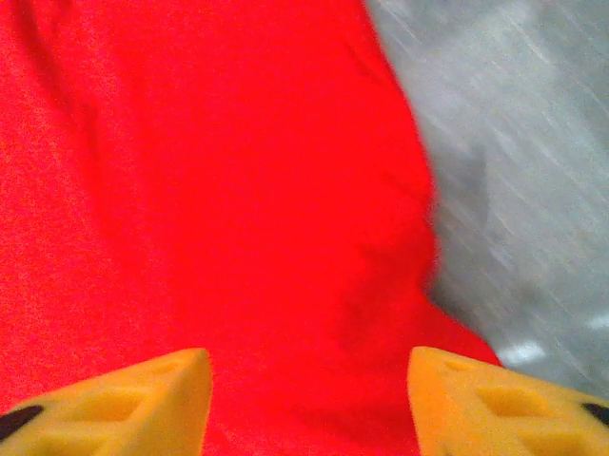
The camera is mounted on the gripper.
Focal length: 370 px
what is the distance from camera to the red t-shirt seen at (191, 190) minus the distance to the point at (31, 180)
That's about -1.2 inches.
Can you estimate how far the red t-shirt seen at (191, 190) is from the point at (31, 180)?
Just about 4.2 inches.
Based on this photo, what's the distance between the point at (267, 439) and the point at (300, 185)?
Estimated: 5.0 inches.
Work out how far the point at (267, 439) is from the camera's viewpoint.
It's roughly 7.2 inches from the lens.
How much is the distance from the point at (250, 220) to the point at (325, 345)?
Best guess: 2.6 inches.
